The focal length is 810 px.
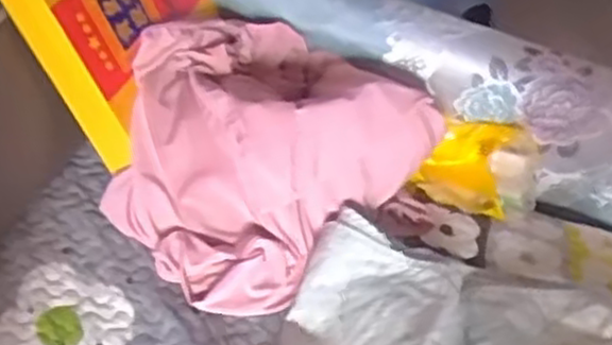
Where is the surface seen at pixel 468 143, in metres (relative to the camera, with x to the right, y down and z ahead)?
(0.157, -0.028, 0.799)

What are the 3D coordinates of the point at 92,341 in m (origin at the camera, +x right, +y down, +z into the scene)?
(-0.166, 0.131, 0.623)

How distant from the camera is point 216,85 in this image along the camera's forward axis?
696mm

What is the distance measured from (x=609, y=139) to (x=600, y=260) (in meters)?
0.111

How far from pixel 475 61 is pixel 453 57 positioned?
0.070ft

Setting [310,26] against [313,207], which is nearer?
[313,207]

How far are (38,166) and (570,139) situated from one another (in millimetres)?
501

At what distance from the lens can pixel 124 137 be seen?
704 millimetres

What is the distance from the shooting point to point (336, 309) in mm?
641

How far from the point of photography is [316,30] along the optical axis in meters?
0.819

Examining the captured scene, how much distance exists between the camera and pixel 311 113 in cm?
66.0

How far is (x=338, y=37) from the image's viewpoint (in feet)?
2.686

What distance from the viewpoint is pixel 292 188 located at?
2.185 ft

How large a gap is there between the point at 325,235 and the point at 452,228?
0.142 metres

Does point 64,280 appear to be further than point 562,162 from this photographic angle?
No

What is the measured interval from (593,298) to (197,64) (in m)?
0.392

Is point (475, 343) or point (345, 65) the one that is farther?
point (345, 65)

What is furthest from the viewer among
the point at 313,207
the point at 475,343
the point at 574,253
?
the point at 574,253

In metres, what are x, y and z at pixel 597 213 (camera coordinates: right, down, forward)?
(0.283, 0.040, 0.805)

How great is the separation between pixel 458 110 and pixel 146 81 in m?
0.305

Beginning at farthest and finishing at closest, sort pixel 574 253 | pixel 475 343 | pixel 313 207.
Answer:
1. pixel 574 253
2. pixel 313 207
3. pixel 475 343

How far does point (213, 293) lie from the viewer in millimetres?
648

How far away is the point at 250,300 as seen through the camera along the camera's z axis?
25.56 inches
